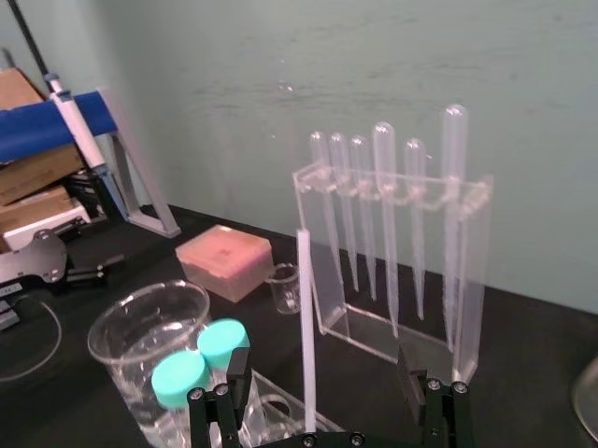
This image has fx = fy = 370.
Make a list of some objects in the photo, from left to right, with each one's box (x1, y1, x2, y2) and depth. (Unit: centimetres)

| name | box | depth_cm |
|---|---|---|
| cardboard box | [0, 187, 73, 233] | 157.2 |
| cardboard box | [0, 69, 83, 205] | 154.5 |
| cardboard box | [0, 200, 91, 251] | 147.2 |
| blue paper roll | [0, 91, 117, 162] | 53.8 |
| white plastic rod | [50, 92, 106, 169] | 54.9 |
| clear glass beaker | [88, 280, 210, 448] | 33.7 |
| clear test tube | [151, 350, 210, 447] | 23.1 |
| pink plastic box | [176, 225, 274, 302] | 47.7 |
| clear test tube | [197, 319, 268, 447] | 24.8 |
| small glass beaker | [265, 263, 300, 315] | 43.0 |
| clear test tube rack | [292, 160, 493, 383] | 24.6 |
| white plastic rod | [309, 132, 343, 285] | 31.2 |
| white plastic rod | [330, 133, 359, 291] | 29.9 |
| white plastic rod | [351, 135, 377, 301] | 28.8 |
| white plastic rod | [373, 122, 399, 338] | 25.5 |
| white plastic rod | [405, 139, 426, 319] | 24.8 |
| white plastic rod | [442, 105, 468, 351] | 23.0 |

